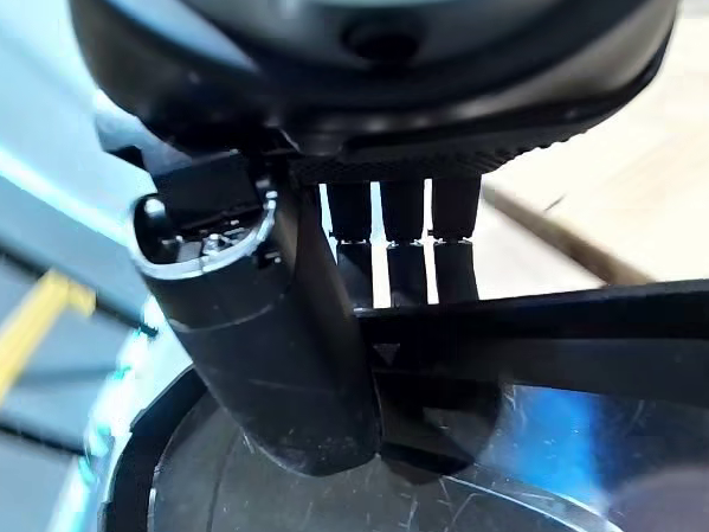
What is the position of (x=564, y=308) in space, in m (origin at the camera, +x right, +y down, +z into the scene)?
(0.049, 0.010, 0.082)

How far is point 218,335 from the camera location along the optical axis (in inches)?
2.40

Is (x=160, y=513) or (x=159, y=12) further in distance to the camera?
(x=160, y=513)

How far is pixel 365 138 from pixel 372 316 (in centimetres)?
5.3

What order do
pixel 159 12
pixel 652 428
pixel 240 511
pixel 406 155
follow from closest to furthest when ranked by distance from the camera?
1. pixel 159 12
2. pixel 406 155
3. pixel 652 428
4. pixel 240 511

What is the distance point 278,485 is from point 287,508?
0.011m

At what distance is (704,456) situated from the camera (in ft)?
0.295

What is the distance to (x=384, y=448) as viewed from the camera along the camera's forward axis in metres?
0.107

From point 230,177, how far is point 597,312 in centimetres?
8.3

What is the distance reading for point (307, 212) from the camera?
0.212ft

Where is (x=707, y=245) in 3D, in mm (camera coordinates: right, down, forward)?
(155, -9, 153)

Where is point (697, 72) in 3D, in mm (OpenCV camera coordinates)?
(213, -120, 217)

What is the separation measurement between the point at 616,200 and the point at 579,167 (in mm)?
44

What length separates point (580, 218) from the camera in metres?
0.207

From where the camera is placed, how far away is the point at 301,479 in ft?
0.424

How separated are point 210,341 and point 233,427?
10.5cm

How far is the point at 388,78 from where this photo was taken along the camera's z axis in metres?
0.050

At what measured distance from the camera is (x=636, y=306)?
0.076 meters

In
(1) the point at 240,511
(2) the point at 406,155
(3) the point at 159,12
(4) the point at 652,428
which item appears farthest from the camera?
(1) the point at 240,511

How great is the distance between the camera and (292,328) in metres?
0.064

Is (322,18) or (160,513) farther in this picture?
(160,513)

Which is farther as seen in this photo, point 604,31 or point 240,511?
point 240,511

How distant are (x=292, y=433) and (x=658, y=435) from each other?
0.327 ft
